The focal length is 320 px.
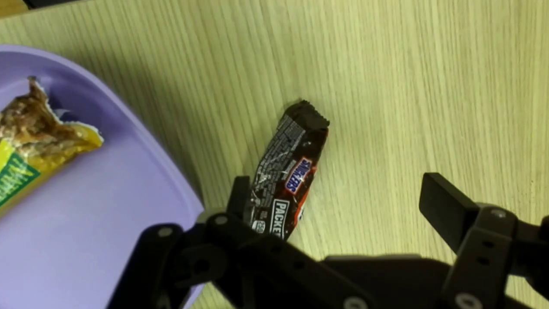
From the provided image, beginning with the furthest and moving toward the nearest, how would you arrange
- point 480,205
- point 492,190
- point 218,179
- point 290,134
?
point 492,190, point 218,179, point 290,134, point 480,205

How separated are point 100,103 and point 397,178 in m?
0.20

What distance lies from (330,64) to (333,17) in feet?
0.09

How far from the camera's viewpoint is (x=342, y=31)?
0.636 feet

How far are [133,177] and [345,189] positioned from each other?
0.460 feet

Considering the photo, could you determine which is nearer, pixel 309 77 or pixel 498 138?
pixel 309 77

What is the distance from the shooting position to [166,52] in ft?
0.62

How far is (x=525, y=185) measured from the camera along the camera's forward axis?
0.758 ft

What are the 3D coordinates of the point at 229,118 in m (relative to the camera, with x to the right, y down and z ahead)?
(-0.028, -0.023, 0.200)

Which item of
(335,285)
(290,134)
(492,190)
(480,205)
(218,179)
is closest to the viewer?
(335,285)

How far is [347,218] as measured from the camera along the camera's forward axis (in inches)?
8.84

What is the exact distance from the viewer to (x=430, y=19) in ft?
0.65

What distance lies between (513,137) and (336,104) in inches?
5.09

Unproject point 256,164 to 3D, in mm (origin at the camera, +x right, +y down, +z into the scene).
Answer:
(-12, 7, 209)

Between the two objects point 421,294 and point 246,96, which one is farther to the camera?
point 246,96

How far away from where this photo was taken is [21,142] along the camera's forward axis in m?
0.17

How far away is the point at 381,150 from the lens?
215 millimetres

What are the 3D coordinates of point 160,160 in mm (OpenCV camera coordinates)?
(-71, 4, 197)

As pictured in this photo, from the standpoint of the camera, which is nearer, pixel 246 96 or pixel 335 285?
pixel 335 285

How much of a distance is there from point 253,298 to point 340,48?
154 mm

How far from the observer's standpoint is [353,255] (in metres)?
0.23

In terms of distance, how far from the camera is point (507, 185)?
230 millimetres

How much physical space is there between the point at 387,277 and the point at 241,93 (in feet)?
0.46
